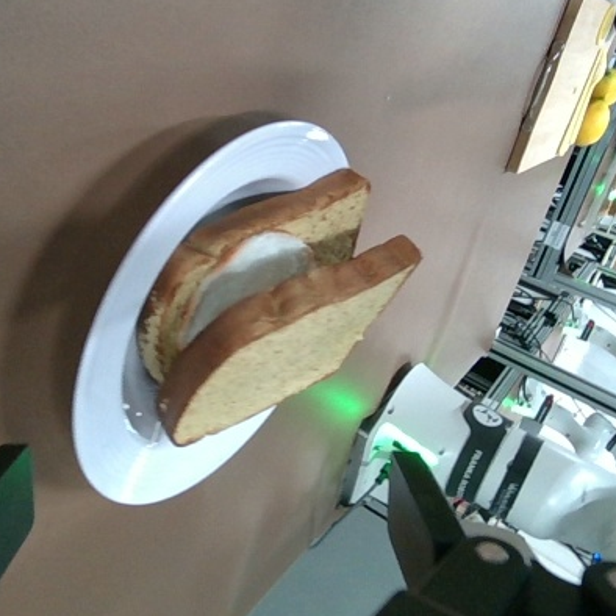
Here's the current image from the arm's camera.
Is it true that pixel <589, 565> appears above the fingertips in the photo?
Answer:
no
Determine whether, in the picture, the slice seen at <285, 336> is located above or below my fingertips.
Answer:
above
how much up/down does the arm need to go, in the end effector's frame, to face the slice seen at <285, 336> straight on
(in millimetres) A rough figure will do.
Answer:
15 up
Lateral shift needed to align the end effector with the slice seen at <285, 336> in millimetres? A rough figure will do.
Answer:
26 right
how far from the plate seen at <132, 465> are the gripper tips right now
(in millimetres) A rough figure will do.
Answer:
152
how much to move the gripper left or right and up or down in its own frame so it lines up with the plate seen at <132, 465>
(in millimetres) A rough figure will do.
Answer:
49 left, 55 down
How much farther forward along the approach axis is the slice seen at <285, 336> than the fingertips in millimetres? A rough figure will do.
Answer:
112
